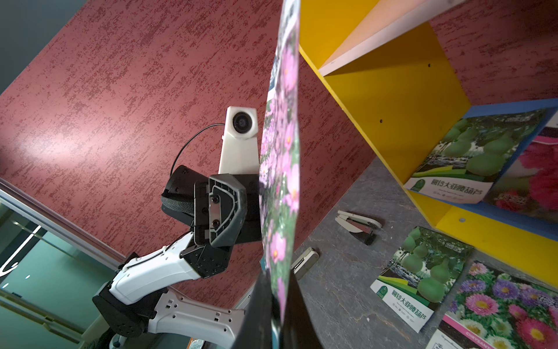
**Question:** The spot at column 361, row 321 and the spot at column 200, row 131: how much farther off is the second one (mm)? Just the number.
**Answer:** 229

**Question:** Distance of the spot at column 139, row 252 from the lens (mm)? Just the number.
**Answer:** 670

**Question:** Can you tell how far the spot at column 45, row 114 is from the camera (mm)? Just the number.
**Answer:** 545

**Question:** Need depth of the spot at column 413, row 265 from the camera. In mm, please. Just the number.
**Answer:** 413

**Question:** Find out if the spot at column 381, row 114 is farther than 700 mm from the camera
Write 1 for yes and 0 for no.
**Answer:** 0

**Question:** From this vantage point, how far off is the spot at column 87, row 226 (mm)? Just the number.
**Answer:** 618

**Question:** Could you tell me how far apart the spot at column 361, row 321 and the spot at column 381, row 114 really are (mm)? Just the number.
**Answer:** 399

